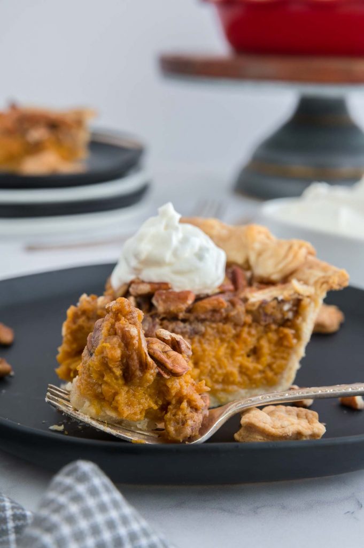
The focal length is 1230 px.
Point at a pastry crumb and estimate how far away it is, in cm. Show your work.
Location: (278, 424)
Edge pixels: (241, 425), (322, 424)
Apparent size = √((322 − 241)² + (425 − 424)²) = 81 px
Actual size ≈ 2.9 cm
Depth = focal length × actual size / apparent size = 1230 × 2.9 / 81 = 44.0 cm
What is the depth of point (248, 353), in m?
0.523
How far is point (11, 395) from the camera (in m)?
0.476
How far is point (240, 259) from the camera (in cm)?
54.3
